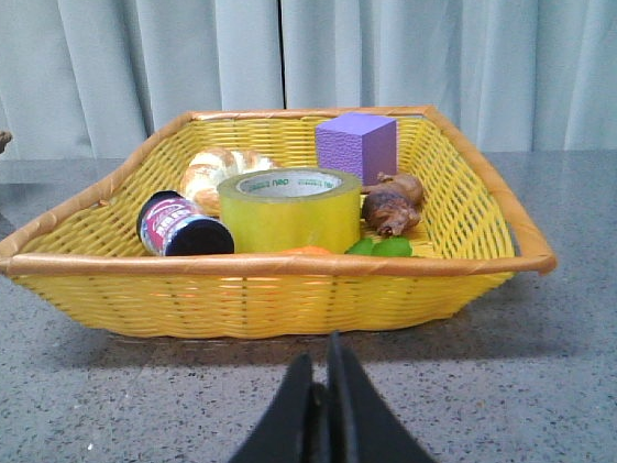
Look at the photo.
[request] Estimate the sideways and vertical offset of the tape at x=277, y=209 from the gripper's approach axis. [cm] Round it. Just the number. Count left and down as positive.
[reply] (+3, +4)
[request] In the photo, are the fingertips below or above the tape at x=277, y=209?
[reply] Below.
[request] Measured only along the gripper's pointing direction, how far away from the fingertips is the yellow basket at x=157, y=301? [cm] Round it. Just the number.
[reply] 16
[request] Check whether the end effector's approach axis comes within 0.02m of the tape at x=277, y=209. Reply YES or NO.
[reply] NO.
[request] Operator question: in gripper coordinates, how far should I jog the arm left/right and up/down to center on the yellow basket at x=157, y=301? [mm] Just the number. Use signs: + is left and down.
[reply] (+85, +55)
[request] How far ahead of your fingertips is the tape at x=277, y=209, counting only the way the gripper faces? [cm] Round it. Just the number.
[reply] 26
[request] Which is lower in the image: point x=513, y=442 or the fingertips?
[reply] Point x=513, y=442.
